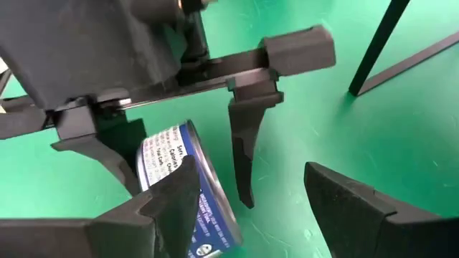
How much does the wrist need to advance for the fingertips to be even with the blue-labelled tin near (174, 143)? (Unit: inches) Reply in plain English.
The along-axis distance from the fingertips to the blue-labelled tin works out to 0.9 inches.
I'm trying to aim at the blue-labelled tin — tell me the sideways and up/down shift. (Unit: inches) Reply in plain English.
The alignment correction needed for the blue-labelled tin in the end effector's frame is 1.7 inches left and 0.1 inches up.
